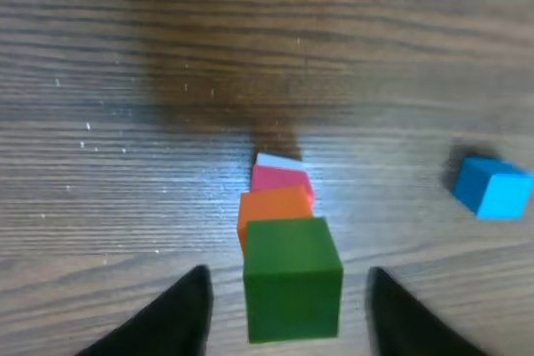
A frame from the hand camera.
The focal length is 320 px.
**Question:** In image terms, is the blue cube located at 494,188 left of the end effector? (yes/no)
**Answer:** no

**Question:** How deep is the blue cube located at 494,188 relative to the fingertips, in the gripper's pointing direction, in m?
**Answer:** 0.077 meters

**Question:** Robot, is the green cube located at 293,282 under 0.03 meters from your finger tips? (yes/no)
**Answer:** yes

